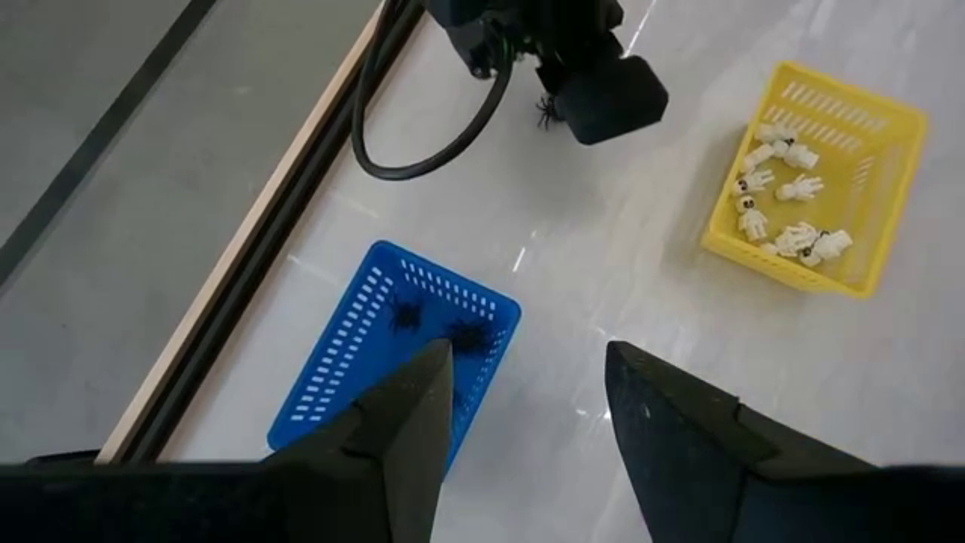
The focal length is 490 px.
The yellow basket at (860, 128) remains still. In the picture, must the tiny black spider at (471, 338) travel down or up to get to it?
Up.
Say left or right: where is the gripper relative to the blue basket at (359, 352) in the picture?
Right.
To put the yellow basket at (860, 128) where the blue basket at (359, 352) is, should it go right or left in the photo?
Left.
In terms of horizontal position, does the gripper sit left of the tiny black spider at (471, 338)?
No.
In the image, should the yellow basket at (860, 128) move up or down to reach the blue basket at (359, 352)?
Down.
